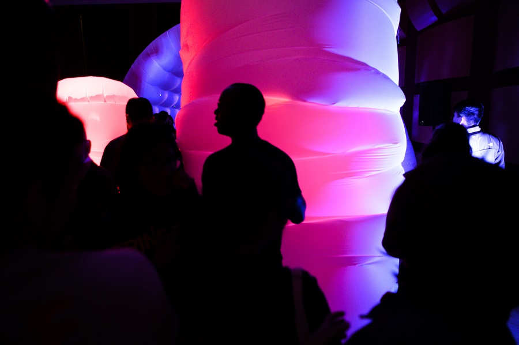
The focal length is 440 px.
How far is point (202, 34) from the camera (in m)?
3.016
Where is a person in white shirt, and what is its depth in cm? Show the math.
Position in the image: (477, 135)
Endpoints: (460, 101), (503, 168)
Apparent size = √((503 − 460)² + (168 − 101)²) = 80 px
Actual size ≈ 67.6 cm
Depth = focal length × actual size / apparent size = 440 × 67.6 / 80 = 371.8 cm
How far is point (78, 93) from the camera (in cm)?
432.8
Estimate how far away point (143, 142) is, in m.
2.039
